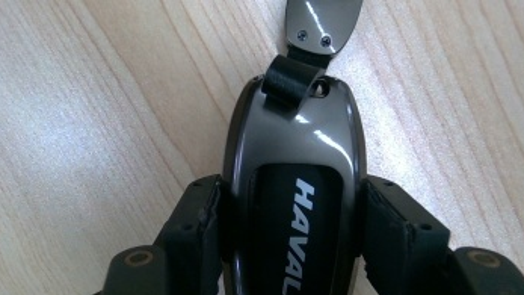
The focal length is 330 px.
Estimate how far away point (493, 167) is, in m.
0.11
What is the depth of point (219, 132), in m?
0.11
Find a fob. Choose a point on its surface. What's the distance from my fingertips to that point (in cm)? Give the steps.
Where the fingertips would meet: at (288, 200), depth ≈ 11.2 cm
Fob: at (295, 150), depth ≈ 7.6 cm
Forward = object depth − fingertip depth = 7.6 − 11.2 = -3.6 cm
Right of the fingertips ≈ -0.1 cm
Down from the fingertips ≈ -1.4 cm
Total distance = √(forward² + right² + down²) = √((-3.6)² + (-0.1)² + (-1.4)²) = 3.9 cm
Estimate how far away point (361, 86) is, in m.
0.10
